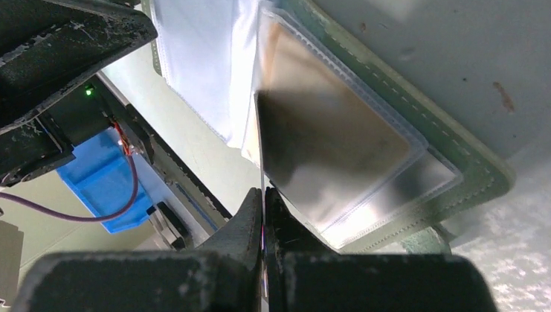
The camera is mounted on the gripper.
[request] Tell which is farther away: pixel 365,190 or pixel 188,243.
[reply] Pixel 188,243 is more distant.
[request] Depth to pixel 291,98, please.
[reply] It's about 4.3 inches away.
[request] i need the depth for pixel 0,164
[reply] 12.4 inches from the camera.
[request] How much farther into the scene does pixel 138,80 lie than pixel 500,236?
[reply] Pixel 138,80 is 6.8 inches farther back.
